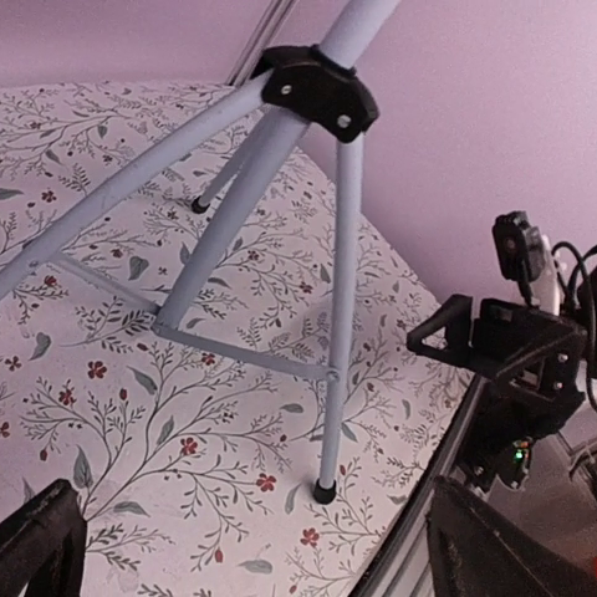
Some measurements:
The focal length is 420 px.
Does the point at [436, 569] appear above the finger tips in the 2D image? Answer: nope
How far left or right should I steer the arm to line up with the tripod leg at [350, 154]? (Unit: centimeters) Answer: right: 4.6 cm
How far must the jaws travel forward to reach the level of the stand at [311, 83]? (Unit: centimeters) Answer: roughly 13.4 cm
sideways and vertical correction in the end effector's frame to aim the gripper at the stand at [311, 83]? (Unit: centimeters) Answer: right: 2.5 cm; up: 9.7 cm
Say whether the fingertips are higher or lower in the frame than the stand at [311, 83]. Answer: lower
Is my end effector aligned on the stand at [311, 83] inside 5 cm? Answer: nope
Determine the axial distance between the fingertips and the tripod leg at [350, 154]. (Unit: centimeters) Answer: roughly 14.3 cm
